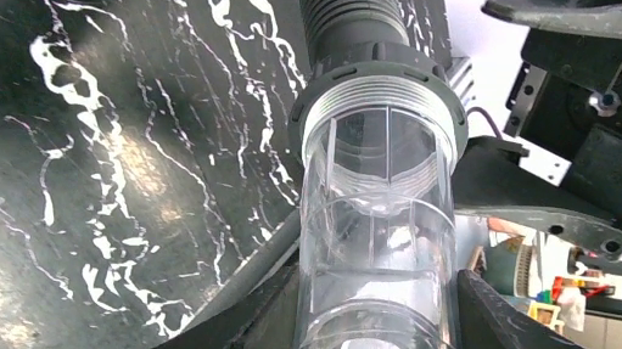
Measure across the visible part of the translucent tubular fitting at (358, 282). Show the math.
Actual size: about 4.1 cm
Opposite edges: (300, 279), (452, 287)
Size in pixels = sqrt((452 - 300)^2 + (287 - 279)^2) = 152 px
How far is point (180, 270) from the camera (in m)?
0.337
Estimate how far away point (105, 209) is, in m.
0.285
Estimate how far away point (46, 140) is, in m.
0.253
